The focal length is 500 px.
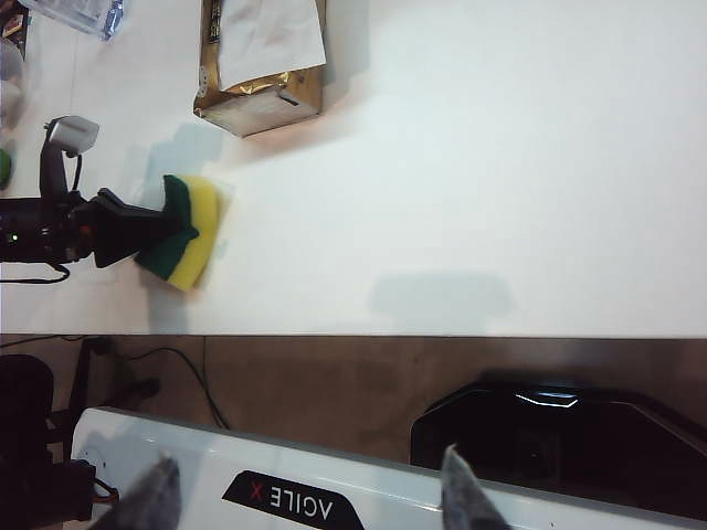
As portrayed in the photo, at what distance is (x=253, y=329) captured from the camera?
428 mm

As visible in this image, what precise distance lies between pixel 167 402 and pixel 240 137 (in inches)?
56.20

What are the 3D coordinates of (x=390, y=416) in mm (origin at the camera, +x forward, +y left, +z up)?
(1162, -71, -355)

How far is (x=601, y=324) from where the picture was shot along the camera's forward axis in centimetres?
26.7

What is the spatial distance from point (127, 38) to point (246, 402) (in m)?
1.071

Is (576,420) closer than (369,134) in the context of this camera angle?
No

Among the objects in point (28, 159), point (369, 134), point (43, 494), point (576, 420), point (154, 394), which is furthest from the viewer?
point (154, 394)

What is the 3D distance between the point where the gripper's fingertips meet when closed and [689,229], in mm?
235

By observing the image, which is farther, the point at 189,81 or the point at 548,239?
the point at 189,81

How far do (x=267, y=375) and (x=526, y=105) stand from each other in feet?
4.023

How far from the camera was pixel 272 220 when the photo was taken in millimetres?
428

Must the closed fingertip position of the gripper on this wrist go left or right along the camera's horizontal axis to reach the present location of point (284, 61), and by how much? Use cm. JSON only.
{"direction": "left", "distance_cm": 4.6}

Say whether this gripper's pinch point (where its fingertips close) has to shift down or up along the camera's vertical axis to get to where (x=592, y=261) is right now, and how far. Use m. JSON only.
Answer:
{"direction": "up", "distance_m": 0.038}

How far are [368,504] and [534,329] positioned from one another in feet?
0.540

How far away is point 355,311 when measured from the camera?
36.4 cm

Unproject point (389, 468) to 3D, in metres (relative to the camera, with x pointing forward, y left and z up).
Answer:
(0.342, -0.020, -0.140)

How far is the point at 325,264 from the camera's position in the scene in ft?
1.270

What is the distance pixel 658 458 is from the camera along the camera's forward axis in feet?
2.646

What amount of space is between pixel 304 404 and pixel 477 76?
112.7cm

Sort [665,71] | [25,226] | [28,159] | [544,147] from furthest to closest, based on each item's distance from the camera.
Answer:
[28,159]
[25,226]
[544,147]
[665,71]

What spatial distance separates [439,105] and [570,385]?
76.9cm

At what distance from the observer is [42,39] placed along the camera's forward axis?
779 mm

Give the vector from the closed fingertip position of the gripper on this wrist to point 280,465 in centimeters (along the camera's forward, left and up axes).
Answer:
(29.9, 5.4, -12.1)

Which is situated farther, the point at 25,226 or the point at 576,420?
the point at 576,420

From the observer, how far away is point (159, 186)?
0.536 m

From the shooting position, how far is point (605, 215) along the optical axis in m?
0.271

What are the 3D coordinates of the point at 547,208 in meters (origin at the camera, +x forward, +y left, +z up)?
(0.290, -0.108, 0.032)
